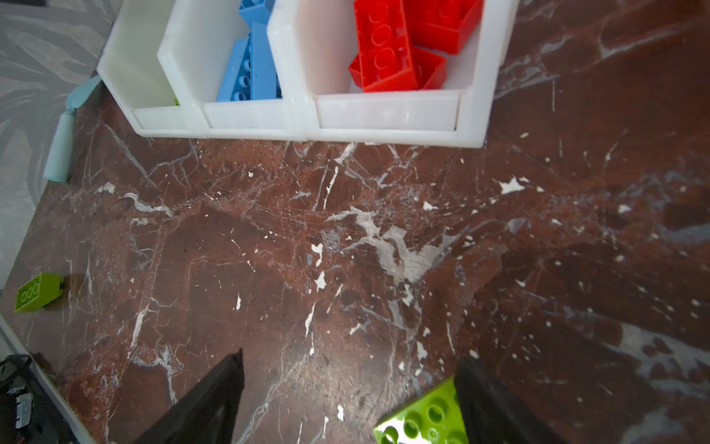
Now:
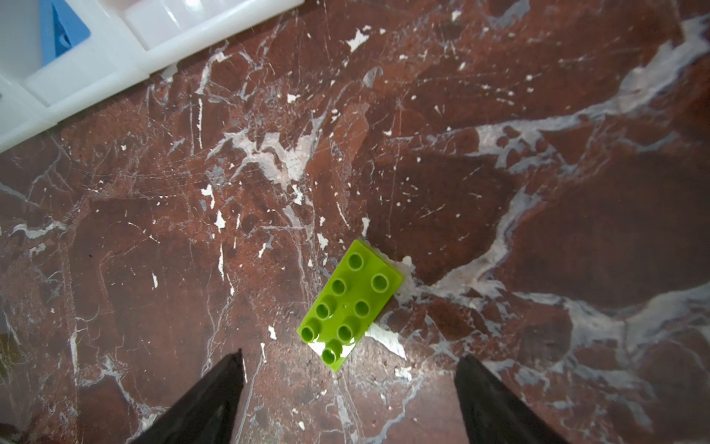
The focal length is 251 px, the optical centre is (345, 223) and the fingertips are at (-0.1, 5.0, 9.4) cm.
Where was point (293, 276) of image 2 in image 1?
[380, 369]
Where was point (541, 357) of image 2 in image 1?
out of view
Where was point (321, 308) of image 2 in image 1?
[409, 426]
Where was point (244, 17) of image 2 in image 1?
[415, 138]
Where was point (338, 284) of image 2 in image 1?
[435, 412]
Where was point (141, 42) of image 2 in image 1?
[319, 120]
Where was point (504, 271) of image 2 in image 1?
out of view
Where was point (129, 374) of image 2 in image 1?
[182, 375]
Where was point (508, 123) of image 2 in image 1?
[661, 336]
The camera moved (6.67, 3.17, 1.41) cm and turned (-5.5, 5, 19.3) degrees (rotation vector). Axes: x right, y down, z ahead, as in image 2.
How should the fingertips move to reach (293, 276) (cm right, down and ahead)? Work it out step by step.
Match in image 1: (380, 369)
Lens distortion: small
Corrected for the turn = (380, 369) rotated by (5.5, -5, -19.3) degrees = (397, 322)
Parallax in x = 397 - 293 = 104 px
Pixels from centre = 397 - 345 = 52 px
Depth = (focal length * move right - pixels from centre * move ahead) / parallax = (251 * 6.67 - 52 * 1.41) / 104 = (1674.17 - 73.32) / 104 = 1600.85 / 104 = 15.4 cm
Right of the camera ~ -3.2 cm
Down from the camera ~ 3.0 cm
Offset = (right, down, depth) - fingertips = (-3.2, 3.0, 15.4) - (-0.1, 5.0, 9.4) = (-3.1, -2.0, 6.0) cm
Would closing now pinch that exact spot? no
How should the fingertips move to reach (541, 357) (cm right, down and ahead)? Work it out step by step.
Match in image 1: out of view, so can't triangulate
Depth by eye ~ 11.3 cm
Right of the camera ~ 8.9 cm
Down from the camera ~ 5.6 cm
Offset = (right, down, depth) - fingertips = (8.9, 5.6, 11.3) - (-0.1, 5.0, 9.4) = (9.0, 0.6, 1.9) cm
Would closing now pinch that exact spot? no
